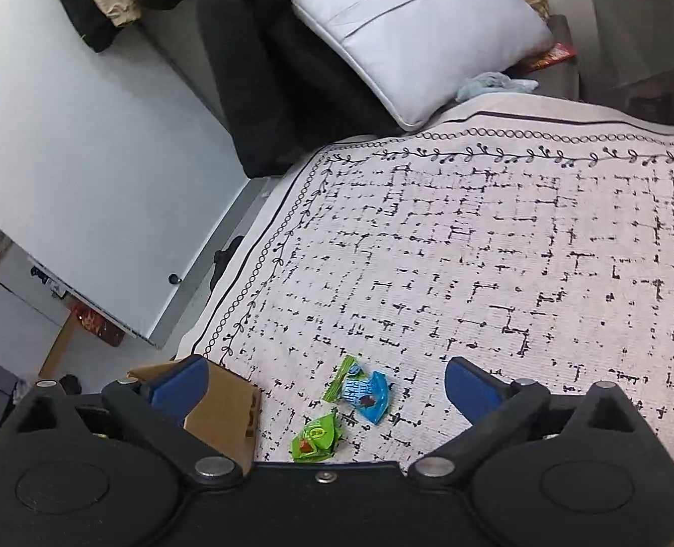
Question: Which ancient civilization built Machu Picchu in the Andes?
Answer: The Inca civilization built Machu Picchu.

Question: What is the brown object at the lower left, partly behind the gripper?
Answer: A cardboard box

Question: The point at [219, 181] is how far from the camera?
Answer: 1496 mm.

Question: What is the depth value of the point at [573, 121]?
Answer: 338 mm.

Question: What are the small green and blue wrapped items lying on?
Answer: They are lying on a white cloth with a black pattern.

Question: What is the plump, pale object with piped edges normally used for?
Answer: It is a pillow or cushion, used for resting the head or body comfortably.

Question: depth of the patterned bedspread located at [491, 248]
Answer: 334 mm.

